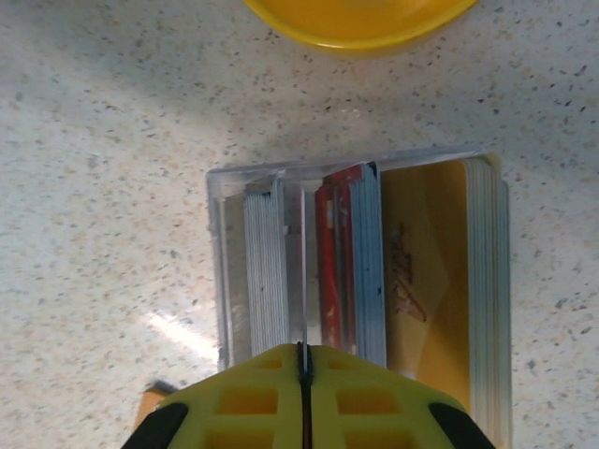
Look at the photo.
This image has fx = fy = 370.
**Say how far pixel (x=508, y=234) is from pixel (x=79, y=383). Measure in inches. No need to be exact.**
About 10 in apart.

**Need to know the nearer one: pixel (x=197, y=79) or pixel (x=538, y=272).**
Pixel (x=538, y=272), I think.

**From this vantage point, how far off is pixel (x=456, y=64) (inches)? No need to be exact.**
Somewhere near 7 in.

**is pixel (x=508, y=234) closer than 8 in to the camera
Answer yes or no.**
Yes

